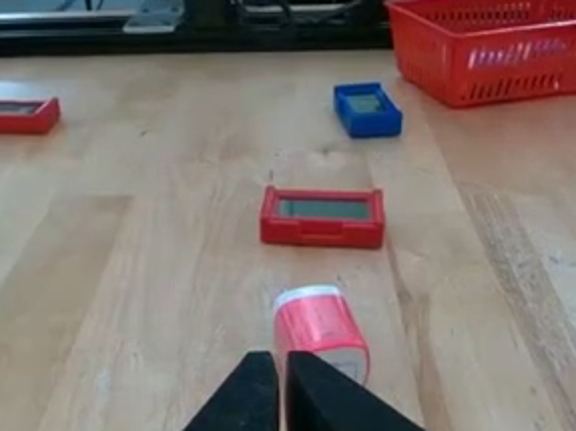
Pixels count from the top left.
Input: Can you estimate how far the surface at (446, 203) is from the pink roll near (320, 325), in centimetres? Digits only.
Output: 16
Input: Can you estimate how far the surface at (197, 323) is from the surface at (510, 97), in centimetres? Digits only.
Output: 32
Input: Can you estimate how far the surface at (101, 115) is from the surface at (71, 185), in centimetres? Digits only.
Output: 12
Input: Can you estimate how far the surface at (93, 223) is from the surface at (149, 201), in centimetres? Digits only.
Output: 4
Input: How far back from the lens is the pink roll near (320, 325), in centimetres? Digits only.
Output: 24
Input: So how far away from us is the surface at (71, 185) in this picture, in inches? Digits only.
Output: 15
